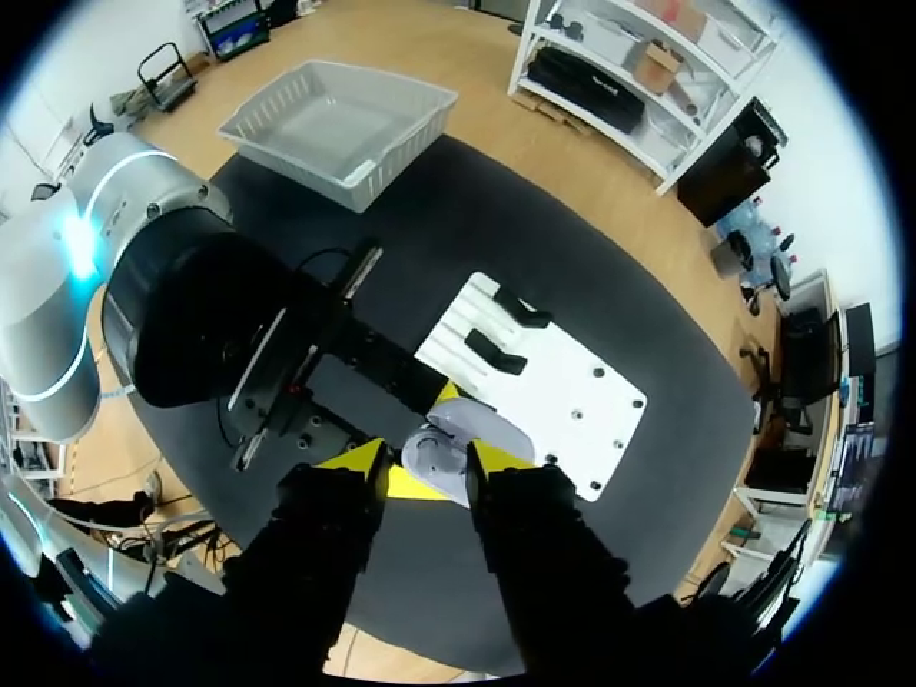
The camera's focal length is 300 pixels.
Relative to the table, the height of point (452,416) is 8.6 in.
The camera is 13.3 in above the table.
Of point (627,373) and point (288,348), point (627,373) is lower.
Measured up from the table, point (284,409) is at 8.1 in.
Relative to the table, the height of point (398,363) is 8.1 in.
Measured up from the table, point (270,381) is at 8.5 in.
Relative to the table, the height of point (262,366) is 8.6 in.
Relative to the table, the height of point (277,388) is 8.5 in.
